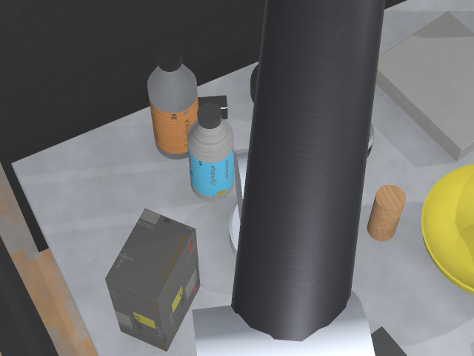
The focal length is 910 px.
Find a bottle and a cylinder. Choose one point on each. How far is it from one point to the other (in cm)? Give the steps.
Bottle: pixel (172, 103), depth ≈ 115.2 cm
Cylinder: pixel (386, 212), depth ≈ 113.8 cm
Offset in the image plane ≈ 30.2 cm
Depth offset = 115.2 − 113.8 = 1.4 cm
Total distance = √(offset in the image plane² + depth offset²) = √(30.2² + 1.4²) = 30.2 cm
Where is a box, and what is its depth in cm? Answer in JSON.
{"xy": [435, 81], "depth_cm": 129.6}
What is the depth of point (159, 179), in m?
1.252
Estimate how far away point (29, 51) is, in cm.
141.6
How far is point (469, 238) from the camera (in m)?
1.203
